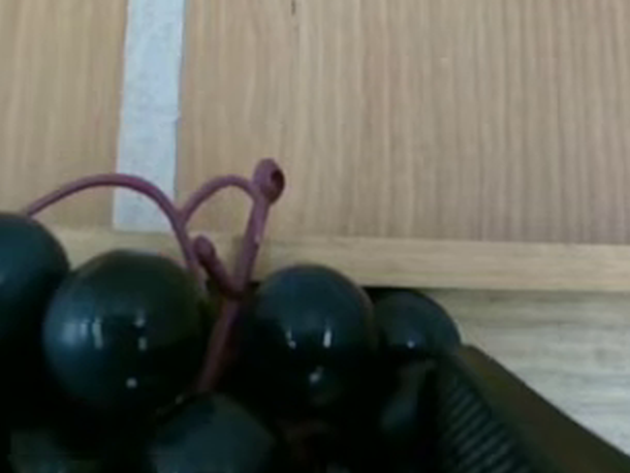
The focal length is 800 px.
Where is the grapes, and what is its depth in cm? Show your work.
Location: (182, 374)
Edge pixels: (52, 383), (196, 287)
Size in pixels = √((196 - 52)² + (383 - 287)²) = 173 px
Physical size ≈ 2.1 cm
Depth = focal length · physical size / size in pixels = 800 · 2.1 / 173 = 9.7 cm
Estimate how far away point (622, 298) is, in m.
0.145
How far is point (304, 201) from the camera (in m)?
0.159
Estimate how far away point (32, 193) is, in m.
0.160
